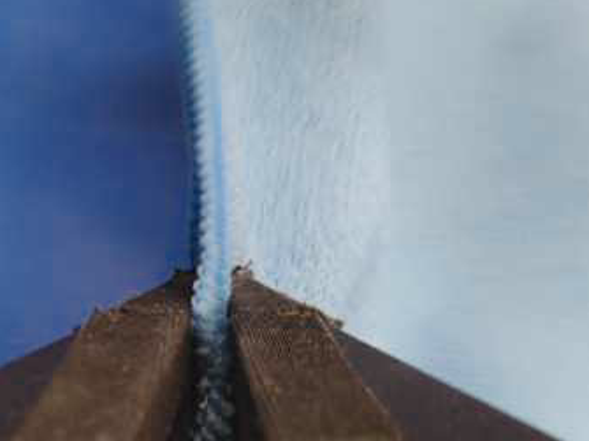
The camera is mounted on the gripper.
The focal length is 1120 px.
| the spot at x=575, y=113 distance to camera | 0.248 m |
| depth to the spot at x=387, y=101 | 0.251 m |
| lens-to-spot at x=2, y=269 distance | 0.247 m |
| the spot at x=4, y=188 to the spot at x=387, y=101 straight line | 0.089 m |
